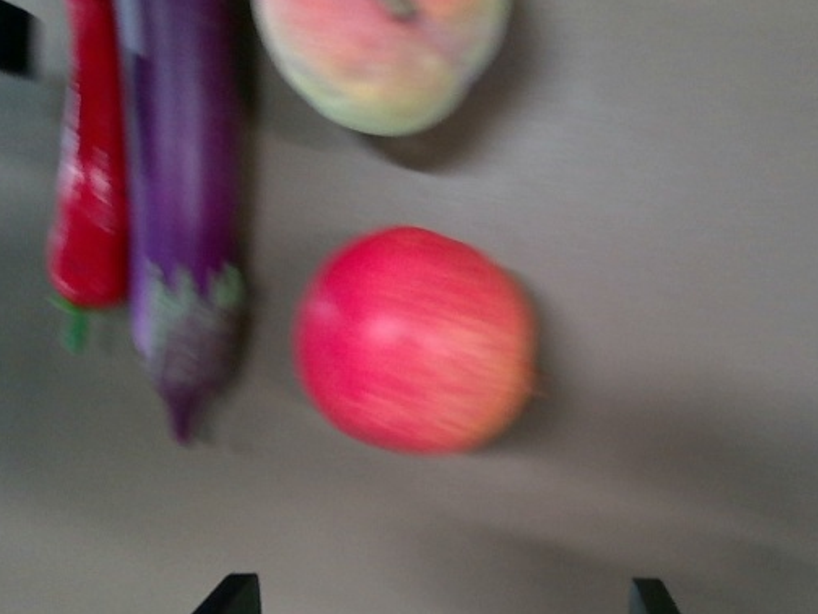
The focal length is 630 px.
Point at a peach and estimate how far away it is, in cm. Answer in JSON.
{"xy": [383, 38], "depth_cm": 18.2}
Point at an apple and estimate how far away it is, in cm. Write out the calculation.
Position in the image: (416, 341)
Edges: (298, 322), (534, 359)
Size in pixels = √((534 - 298)² + (359 - 322)²) = 239 px
Physical size ≈ 7.6 cm
Distance from the camera = focal length · physical size / size in pixels = 630 · 7.6 / 239 = 20.0 cm
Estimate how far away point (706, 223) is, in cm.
23.7
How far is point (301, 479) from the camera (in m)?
0.280
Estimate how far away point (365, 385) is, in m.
0.190
